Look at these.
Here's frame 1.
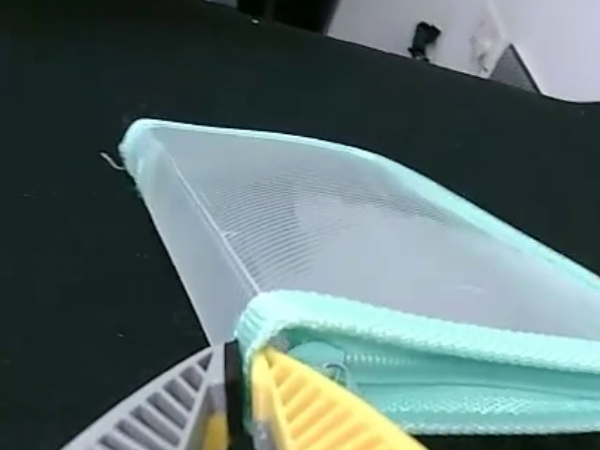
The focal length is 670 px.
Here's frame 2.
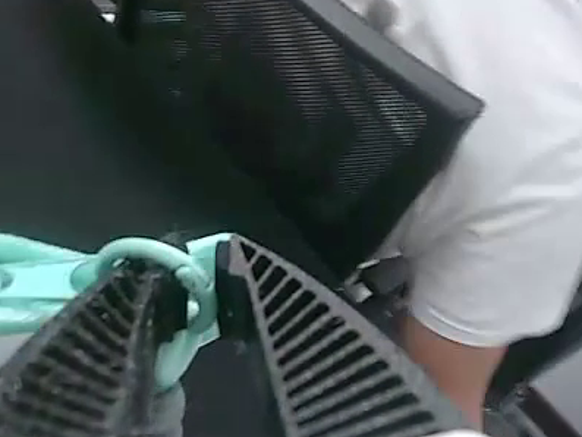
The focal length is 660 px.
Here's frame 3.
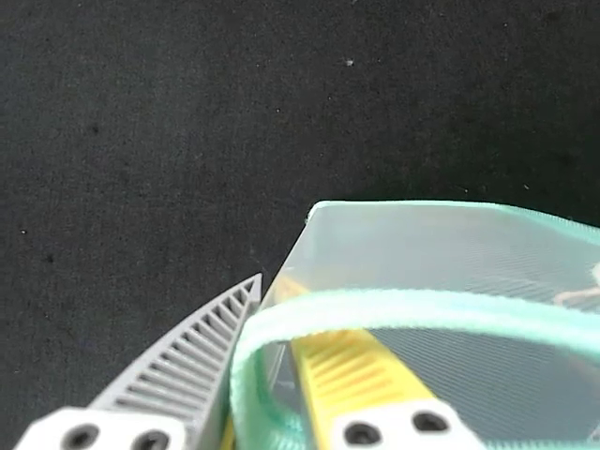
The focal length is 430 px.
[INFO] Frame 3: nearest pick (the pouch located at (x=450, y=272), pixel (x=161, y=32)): The pouch located at (x=450, y=272)
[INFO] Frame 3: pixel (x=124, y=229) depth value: 9.0 in
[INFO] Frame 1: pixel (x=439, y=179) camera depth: 14.7 in
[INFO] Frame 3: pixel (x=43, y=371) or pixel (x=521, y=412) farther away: Pixel (x=43, y=371)
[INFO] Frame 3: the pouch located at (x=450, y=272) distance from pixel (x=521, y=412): 2.6 in
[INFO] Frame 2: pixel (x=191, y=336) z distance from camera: 5.3 in
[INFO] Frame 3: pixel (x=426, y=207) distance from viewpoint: 8.4 in
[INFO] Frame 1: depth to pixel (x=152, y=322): 9.9 in
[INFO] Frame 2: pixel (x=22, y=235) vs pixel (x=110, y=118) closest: Pixel (x=22, y=235)
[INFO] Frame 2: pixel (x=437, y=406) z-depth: 3.6 in
